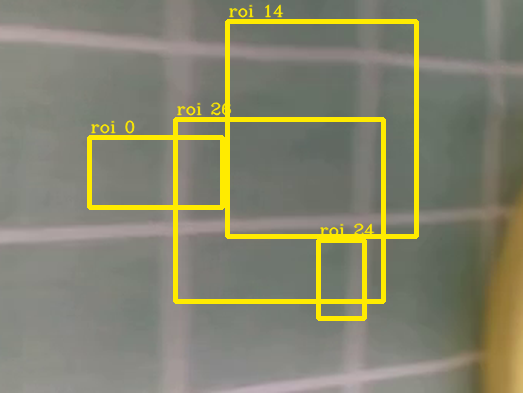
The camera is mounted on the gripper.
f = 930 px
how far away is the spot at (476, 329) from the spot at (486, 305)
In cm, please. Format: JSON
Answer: {"value_cm": 0.8}
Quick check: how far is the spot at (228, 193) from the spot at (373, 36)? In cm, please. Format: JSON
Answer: {"value_cm": 6.2}
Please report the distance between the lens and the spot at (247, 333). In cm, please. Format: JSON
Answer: {"value_cm": 23.7}
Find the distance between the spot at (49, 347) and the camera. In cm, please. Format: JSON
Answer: {"value_cm": 21.0}
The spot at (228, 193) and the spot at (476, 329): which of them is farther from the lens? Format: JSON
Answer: {"value": "spot at (476, 329)"}
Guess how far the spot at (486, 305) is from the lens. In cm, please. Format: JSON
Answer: {"value_cm": 27.3}
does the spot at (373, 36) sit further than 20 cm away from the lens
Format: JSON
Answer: {"value": true}
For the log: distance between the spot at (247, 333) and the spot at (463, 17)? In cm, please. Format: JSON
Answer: {"value_cm": 11.1}
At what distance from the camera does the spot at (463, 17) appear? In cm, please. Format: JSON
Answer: {"value_cm": 27.0}
